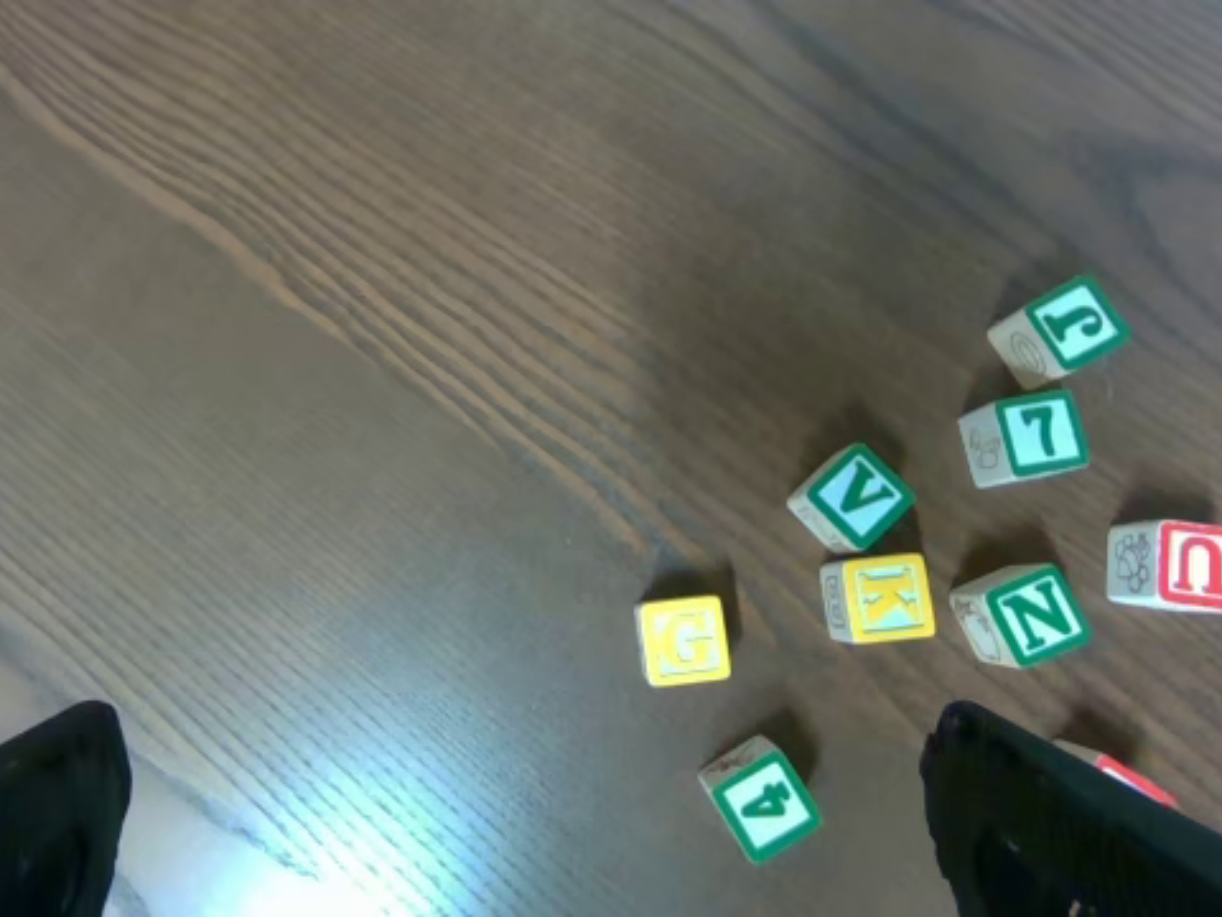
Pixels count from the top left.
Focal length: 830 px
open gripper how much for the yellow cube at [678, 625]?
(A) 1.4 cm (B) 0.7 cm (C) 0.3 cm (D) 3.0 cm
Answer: D
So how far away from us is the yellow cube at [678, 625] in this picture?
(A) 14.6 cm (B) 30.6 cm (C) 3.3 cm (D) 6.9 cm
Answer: B
